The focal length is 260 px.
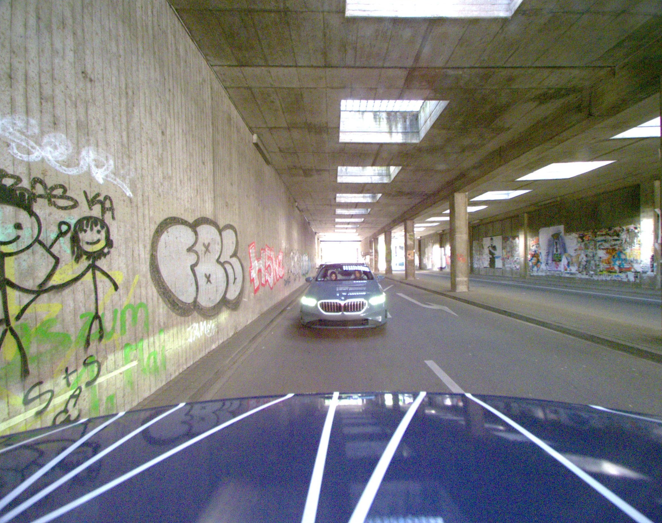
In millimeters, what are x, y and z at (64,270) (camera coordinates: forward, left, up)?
(2070, 2102, -70)

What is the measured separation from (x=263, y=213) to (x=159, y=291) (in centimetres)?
504

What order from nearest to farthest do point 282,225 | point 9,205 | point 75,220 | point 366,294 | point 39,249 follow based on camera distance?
point 9,205 < point 39,249 < point 75,220 < point 366,294 < point 282,225

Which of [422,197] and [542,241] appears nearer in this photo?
[422,197]

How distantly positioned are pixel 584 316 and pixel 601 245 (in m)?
9.30

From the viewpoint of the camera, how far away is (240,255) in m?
5.91

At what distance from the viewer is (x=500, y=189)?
12.0 meters

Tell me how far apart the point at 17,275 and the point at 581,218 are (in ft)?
64.7

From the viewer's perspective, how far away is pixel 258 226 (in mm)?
7400

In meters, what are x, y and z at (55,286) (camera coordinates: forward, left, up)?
(2.02, 2.12, -0.19)

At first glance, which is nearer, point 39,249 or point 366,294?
point 39,249

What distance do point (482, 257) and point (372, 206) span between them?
13838mm

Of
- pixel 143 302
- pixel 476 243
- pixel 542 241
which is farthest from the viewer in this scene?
pixel 476 243

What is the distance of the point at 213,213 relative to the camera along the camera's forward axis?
4507 mm

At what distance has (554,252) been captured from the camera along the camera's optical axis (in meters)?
15.3

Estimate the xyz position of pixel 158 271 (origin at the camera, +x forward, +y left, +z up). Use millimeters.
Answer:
(3168, 2096, -117)

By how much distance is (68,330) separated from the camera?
2081mm

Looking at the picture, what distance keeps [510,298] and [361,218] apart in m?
12.0

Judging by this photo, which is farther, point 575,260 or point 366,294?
point 575,260

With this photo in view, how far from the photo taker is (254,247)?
22.8 feet

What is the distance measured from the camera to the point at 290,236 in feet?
41.2

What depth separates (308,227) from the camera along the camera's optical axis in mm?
21566

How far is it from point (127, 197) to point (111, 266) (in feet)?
2.48
